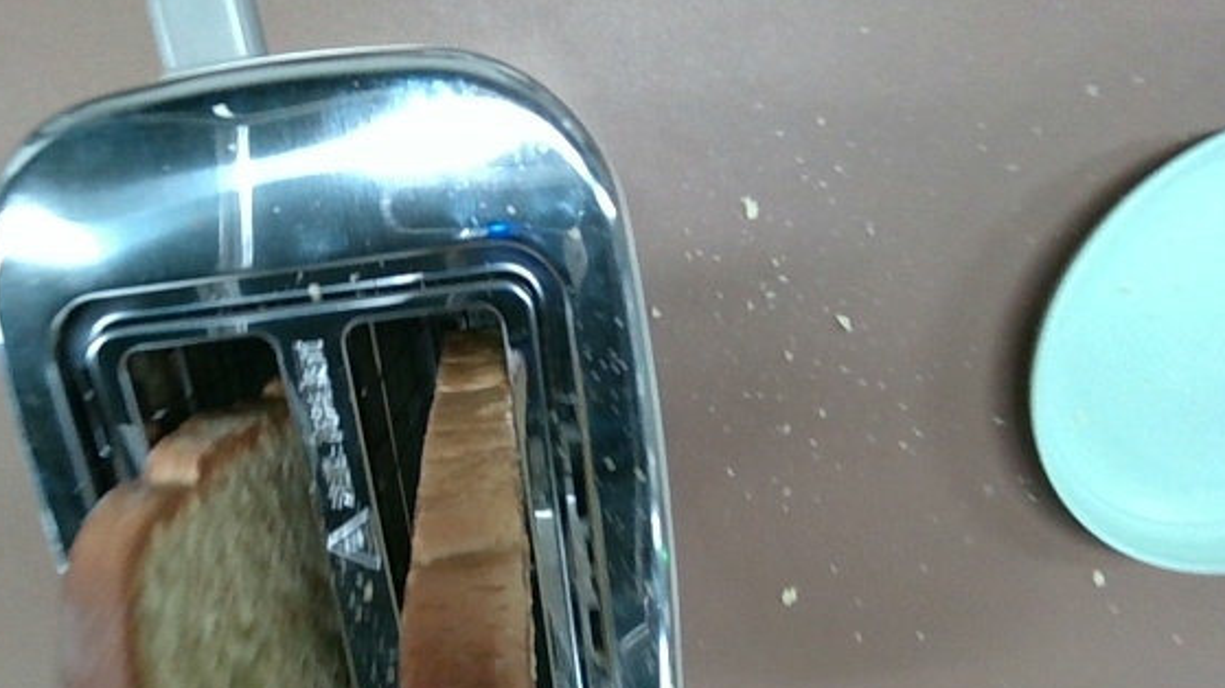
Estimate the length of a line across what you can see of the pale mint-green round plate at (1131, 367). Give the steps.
Physical size ≈ 16.3 cm
Opposite edges: (1130, 193), (1130, 555)
Size in the image = 555 − 193 = 362 px
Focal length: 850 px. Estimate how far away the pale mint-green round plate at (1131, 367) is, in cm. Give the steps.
Distance = focal length × physical size / size in the image = 850 × 16.3 / 362 = 38.3 cm
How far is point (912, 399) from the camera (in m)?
0.383
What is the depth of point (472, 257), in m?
0.183
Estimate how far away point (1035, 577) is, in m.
0.412
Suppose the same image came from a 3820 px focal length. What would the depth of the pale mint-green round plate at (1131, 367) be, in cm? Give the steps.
Distance = focal length × physical size / size in the image = 3820 × 16.3 / 362 = 172.0 cm
